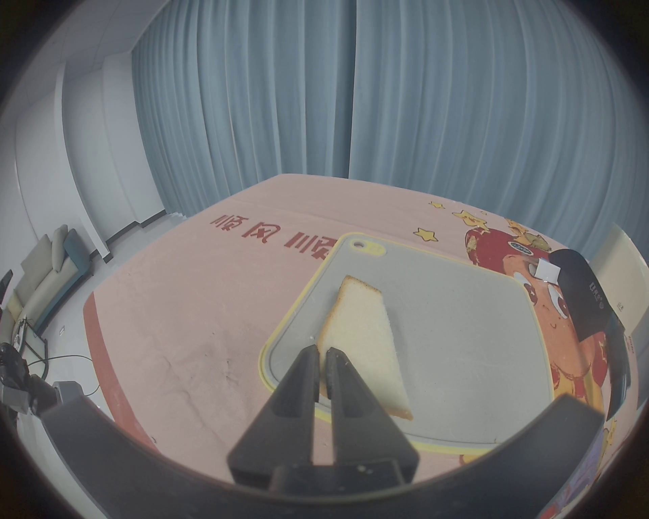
Can you tell if the surface at (185, 315) is closer to the camera than the surface at (164, 286)? (Y/N)
Y
distance from camera to the surface at (372, 151) (centimeters)? Number only.
79.2
how far away is the surface at (370, 169) from the camera in this shot
(Unit: centimeters) Number only.
85.3
